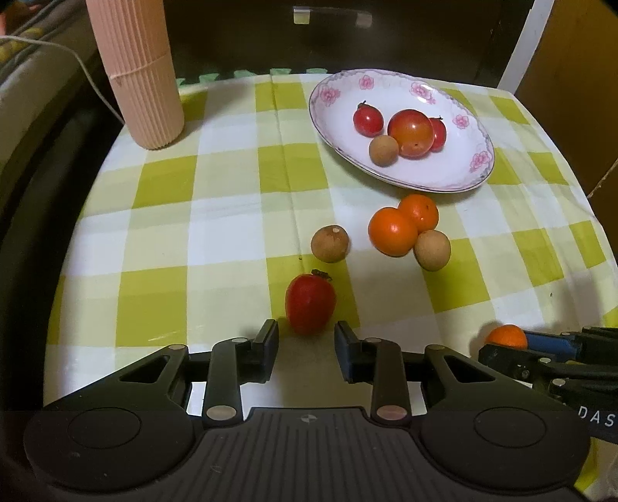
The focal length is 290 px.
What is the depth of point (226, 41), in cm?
26.1
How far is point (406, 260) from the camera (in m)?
0.203
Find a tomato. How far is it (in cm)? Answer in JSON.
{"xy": [310, 303], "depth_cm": 15.0}
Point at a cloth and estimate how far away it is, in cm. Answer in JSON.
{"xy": [232, 239], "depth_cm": 19.9}
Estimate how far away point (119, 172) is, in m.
0.222
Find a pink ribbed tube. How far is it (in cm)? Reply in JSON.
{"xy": [135, 77], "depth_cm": 15.9}
